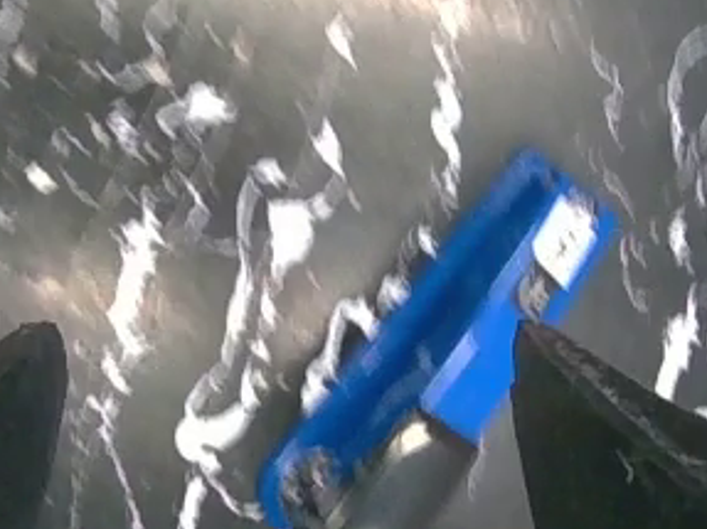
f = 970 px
Can you tell me whether the spot at (673,458) or the spot at (208,439) is closer to the camera?

spot at (673,458)

Which sits in front relative to the camera, the spot at (683,303) or the spot at (168,30)?

spot at (168,30)

How far into the scene is the spot at (267,466), counting from the camera? Measure in cm.

33.0

dist the spot at (673,458) to the spot at (683,303)? Measure in cm.

26.3

